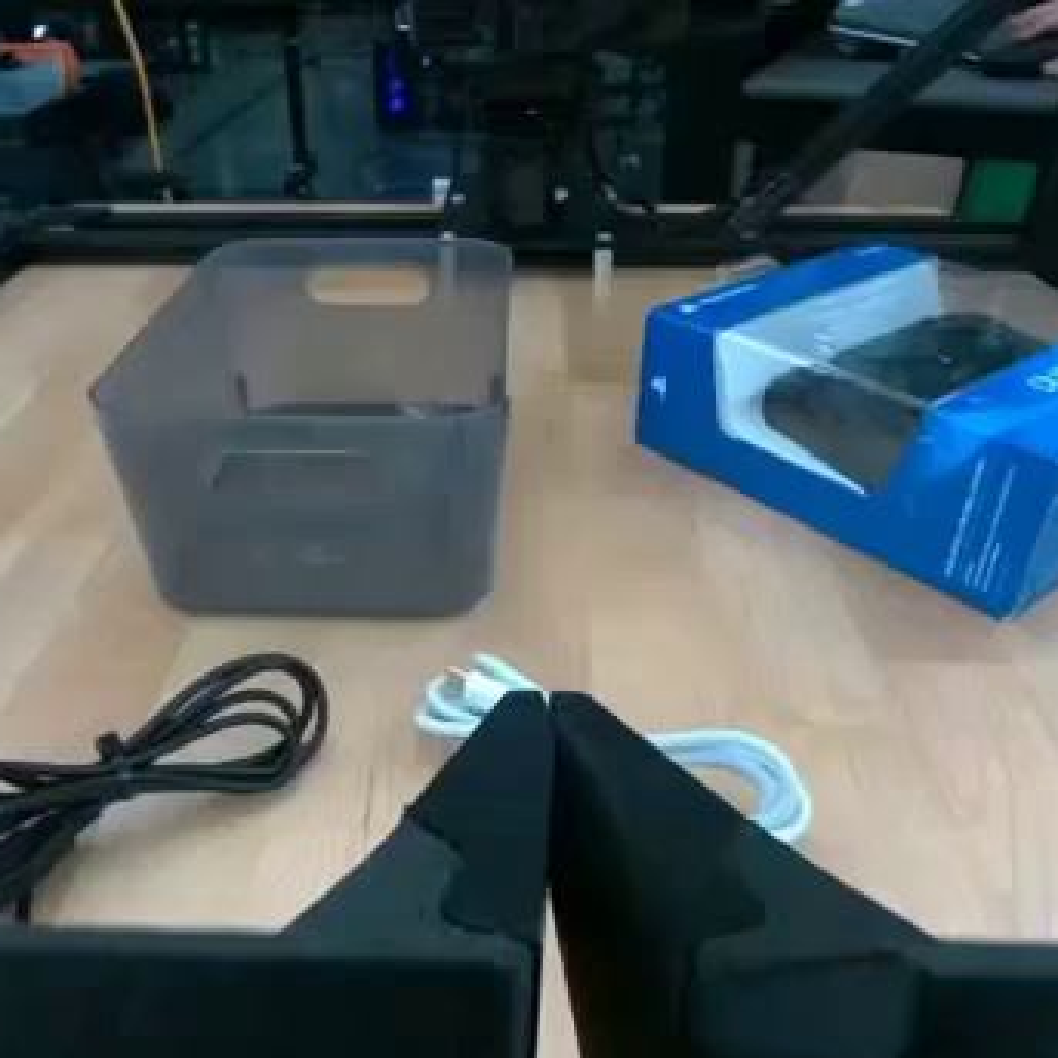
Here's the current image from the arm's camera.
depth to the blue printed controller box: 35.9 cm
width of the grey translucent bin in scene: 13.1 cm
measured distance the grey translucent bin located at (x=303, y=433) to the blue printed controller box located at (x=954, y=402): 23.3 cm
